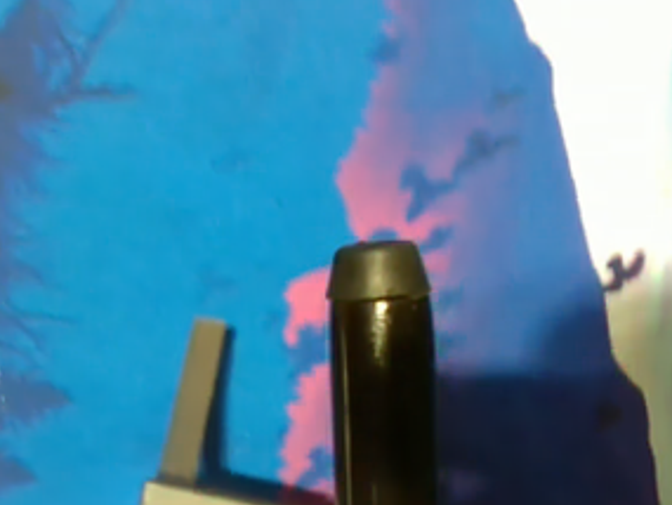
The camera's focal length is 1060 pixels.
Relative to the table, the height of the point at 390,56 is 0 cm.
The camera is 31 cm above the table.
